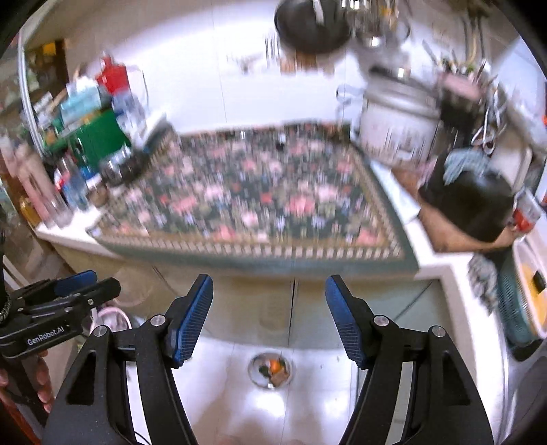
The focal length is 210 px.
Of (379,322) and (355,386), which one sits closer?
(379,322)

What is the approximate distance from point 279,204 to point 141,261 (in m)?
0.314

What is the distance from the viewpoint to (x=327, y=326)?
59.1cm

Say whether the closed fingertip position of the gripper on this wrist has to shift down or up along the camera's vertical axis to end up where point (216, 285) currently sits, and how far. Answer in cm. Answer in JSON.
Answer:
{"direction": "down", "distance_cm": 9.9}

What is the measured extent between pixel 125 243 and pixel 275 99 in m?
0.643

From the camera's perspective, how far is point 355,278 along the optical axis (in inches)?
12.45

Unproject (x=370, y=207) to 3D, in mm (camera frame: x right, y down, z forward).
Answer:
(219, -39, 411)

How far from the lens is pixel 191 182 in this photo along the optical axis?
0.526m

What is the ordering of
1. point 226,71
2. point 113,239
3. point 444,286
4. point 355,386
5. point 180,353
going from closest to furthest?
point 180,353, point 444,286, point 113,239, point 226,71, point 355,386

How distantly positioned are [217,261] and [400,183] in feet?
1.521

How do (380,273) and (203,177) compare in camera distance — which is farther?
(203,177)

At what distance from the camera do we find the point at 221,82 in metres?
0.612

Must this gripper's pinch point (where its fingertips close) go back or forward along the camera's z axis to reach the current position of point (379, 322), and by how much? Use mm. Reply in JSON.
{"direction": "back", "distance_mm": 59}

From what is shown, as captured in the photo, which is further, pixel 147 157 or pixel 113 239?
pixel 147 157

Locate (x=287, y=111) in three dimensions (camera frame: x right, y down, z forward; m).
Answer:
(0.072, -0.409, 0.672)

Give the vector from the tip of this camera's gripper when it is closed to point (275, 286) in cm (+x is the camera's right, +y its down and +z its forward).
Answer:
(1.6, 8.8, 29.3)

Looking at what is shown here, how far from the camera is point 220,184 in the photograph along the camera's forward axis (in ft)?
1.659

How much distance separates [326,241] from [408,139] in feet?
1.233

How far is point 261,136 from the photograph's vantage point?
726 millimetres

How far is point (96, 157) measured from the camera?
528 mm

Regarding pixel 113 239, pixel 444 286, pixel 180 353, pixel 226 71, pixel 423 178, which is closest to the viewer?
pixel 180 353

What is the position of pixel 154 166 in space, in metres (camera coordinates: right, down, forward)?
(-0.391, -0.204, 0.632)

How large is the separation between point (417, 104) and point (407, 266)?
15.74 inches

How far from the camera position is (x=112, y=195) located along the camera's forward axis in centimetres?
53.3

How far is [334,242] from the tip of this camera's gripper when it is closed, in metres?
0.249

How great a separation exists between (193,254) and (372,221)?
34.3cm

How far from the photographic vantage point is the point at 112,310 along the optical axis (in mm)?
865
